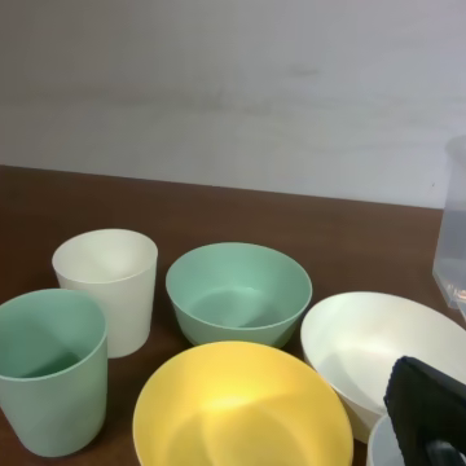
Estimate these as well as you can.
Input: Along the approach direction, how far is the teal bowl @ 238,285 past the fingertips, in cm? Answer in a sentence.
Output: The approach-axis offset between the TCP and the teal bowl @ 238,285 is 27.5 cm.
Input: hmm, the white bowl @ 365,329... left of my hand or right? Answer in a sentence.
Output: To bring the tool in line with the white bowl @ 365,329, nudge it right.
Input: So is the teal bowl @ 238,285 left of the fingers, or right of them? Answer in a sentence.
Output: Measured against the claw, the teal bowl @ 238,285 lies right.
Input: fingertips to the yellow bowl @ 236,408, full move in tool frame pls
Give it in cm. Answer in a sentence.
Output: The hand-frame displacement from the fingertips to the yellow bowl @ 236,408 is 3.0 cm right, 16.1 cm down and 13.5 cm forward.
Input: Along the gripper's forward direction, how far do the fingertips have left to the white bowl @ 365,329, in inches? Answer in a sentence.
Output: Measured along the approach axis, the fingertips are short of the white bowl @ 365,329 by 8.0 in.
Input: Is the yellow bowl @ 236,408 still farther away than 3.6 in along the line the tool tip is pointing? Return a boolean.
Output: true
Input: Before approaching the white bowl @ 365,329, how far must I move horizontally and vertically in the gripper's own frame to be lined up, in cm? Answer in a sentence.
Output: The sideways and vertical offset from the gripper's axis to the white bowl @ 365,329 is 14.1 cm right and 14.7 cm down.
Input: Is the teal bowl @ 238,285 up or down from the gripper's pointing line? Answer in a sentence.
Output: To aim directly at the teal bowl @ 238,285, the end effector must shift, in its own frame, down.
